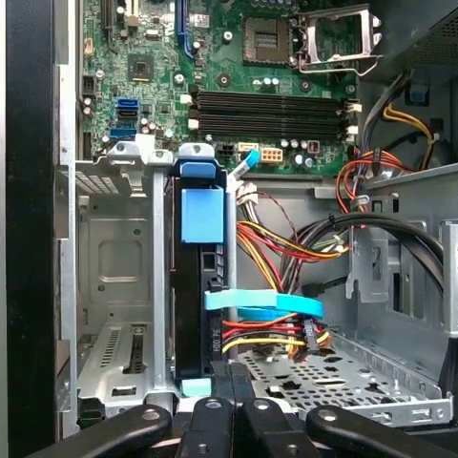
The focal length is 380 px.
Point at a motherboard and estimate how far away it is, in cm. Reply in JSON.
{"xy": [178, 72], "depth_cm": 32.0}
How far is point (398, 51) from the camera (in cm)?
30.1
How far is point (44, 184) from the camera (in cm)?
15.6
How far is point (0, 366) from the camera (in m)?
0.32
